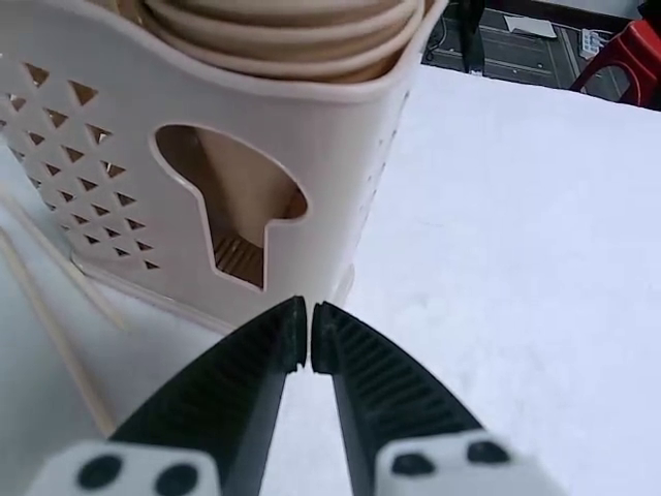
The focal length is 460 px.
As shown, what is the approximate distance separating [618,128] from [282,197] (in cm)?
33.2

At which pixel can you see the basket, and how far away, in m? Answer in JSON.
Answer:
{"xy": [207, 154], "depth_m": 0.148}

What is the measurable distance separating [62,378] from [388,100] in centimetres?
19.0

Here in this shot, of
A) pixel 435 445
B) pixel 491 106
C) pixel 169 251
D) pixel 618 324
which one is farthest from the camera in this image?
pixel 491 106

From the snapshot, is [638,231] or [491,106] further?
[491,106]

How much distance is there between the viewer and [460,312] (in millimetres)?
252

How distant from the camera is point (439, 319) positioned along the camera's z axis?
248 millimetres

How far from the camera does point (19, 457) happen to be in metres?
0.19

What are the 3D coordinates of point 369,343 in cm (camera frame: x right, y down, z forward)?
(0.7, 2.4, 11.6)

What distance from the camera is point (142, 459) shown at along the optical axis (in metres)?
0.07

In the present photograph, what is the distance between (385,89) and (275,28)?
2.6 cm

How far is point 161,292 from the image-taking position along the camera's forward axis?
224 mm

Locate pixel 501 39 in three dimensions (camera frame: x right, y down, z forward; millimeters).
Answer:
(589, -767, 1720)

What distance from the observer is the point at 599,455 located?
21.8 cm

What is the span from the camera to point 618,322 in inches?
10.31

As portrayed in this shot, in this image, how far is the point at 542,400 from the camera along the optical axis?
23.0 centimetres

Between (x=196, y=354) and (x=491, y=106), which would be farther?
(x=491, y=106)

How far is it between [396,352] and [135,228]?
0.12 metres
